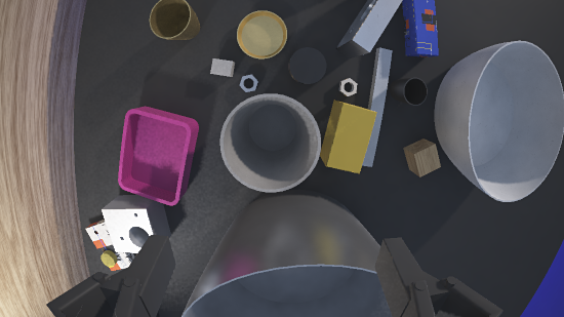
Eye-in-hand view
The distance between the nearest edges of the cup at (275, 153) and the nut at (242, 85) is 0.016 m.
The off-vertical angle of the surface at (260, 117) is 89°.
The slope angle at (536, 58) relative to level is 86°.
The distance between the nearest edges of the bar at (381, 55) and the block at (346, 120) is 0.005 m.
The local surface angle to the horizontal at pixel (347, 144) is 0°.
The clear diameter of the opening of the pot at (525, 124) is 0.189 m.
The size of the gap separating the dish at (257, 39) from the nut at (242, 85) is 0.019 m.
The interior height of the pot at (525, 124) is 0.096 m.
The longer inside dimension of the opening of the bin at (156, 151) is 0.098 m.
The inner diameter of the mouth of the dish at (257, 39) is 0.056 m.
